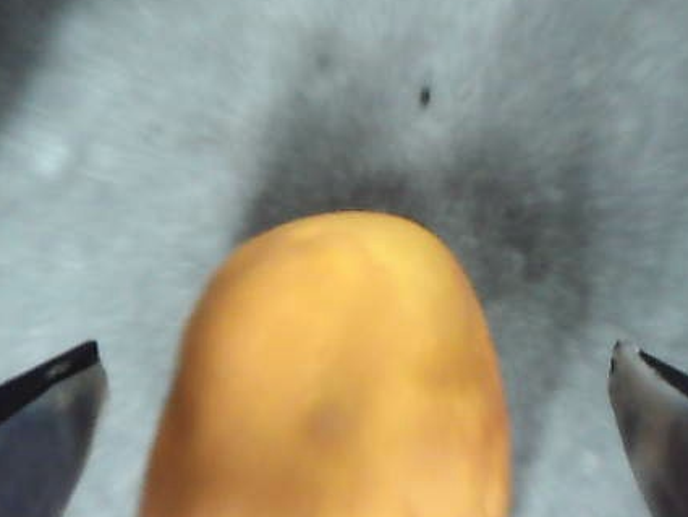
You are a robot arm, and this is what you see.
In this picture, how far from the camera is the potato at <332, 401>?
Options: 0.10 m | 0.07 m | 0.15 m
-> 0.10 m
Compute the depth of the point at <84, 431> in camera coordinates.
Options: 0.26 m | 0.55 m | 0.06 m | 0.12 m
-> 0.12 m
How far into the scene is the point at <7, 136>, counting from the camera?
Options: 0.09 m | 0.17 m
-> 0.17 m
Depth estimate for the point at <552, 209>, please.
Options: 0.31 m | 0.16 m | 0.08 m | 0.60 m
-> 0.16 m
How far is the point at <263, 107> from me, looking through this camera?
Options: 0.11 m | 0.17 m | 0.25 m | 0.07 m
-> 0.17 m
